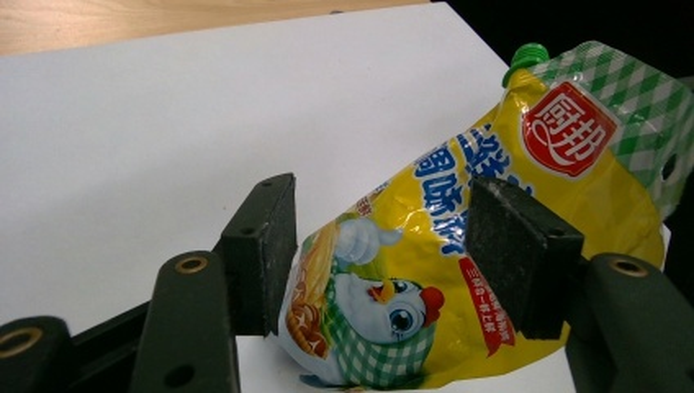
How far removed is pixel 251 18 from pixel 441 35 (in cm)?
28.2

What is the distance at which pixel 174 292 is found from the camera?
2.44 inches

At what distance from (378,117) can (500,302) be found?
0.974 ft

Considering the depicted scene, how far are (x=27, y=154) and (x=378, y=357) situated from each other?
226 mm

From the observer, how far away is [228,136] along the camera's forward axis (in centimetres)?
27.1

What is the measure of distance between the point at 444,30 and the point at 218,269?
56.6 centimetres

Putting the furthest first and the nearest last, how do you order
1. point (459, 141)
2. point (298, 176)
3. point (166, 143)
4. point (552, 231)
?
point (298, 176)
point (166, 143)
point (459, 141)
point (552, 231)

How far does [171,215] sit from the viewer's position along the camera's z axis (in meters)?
0.222

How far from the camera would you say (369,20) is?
457 millimetres

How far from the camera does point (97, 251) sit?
0.195m

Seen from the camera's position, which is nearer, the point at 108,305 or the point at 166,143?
the point at 108,305

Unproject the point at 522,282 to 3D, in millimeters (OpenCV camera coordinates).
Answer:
(38, 19, 77)

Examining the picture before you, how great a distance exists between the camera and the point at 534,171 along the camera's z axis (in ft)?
0.451

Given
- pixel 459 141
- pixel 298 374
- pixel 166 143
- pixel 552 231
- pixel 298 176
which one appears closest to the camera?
pixel 552 231

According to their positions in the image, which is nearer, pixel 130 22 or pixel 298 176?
pixel 298 176

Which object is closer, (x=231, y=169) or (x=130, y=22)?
(x=231, y=169)

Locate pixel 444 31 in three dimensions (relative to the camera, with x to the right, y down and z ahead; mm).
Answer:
(146, -248, 532)

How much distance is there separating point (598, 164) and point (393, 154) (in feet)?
0.765

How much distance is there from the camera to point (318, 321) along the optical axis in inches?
6.82

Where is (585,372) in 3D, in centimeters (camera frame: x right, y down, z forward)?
(4.5, 3.3, 6.6)

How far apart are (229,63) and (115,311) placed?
0.219m

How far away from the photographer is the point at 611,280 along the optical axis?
2.46 inches

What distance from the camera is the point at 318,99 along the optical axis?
1.107 feet
